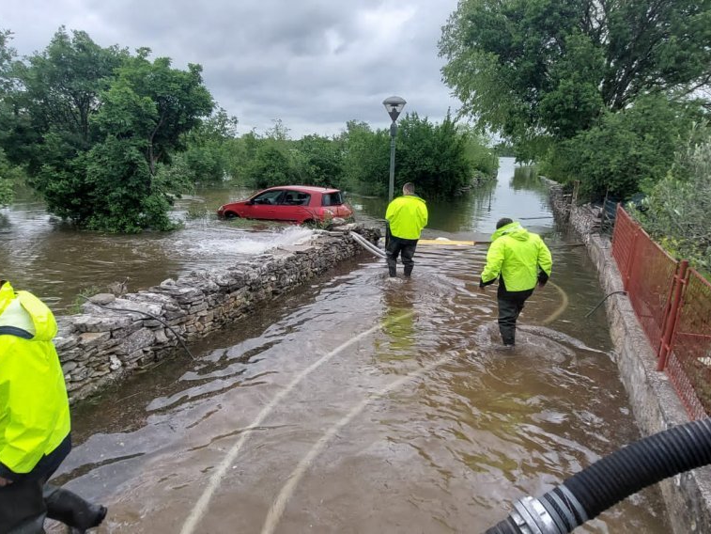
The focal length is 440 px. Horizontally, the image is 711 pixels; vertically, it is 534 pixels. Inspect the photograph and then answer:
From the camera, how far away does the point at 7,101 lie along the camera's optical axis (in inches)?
537

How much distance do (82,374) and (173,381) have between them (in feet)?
2.98

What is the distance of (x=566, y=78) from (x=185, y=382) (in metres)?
17.5

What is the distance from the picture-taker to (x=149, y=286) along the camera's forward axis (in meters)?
8.44

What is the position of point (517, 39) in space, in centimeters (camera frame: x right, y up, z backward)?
(640, 898, -1726)

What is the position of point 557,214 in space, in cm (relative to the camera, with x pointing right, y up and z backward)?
(1050, 272, -2283)

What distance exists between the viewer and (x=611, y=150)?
13.3m

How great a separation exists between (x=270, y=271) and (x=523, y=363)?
14.8 feet

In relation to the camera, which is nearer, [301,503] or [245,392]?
[301,503]

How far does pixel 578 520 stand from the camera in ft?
5.97

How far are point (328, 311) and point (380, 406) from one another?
3097 mm

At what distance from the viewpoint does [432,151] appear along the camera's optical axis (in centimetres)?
2804

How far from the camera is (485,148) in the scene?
160 ft

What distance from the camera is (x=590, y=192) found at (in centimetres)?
1680

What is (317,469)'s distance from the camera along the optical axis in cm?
347

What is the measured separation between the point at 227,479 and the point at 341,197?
1211 cm

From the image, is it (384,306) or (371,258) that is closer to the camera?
(384,306)

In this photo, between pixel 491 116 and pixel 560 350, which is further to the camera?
pixel 491 116

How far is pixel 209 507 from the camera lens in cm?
306

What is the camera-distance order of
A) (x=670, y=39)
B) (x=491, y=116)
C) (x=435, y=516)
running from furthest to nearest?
(x=491, y=116)
(x=670, y=39)
(x=435, y=516)

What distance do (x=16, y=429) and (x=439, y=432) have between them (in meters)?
3.13

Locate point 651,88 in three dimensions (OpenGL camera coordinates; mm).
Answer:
(11546, 6954, -17183)

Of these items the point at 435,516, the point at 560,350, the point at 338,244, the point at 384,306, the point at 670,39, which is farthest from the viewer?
the point at 670,39
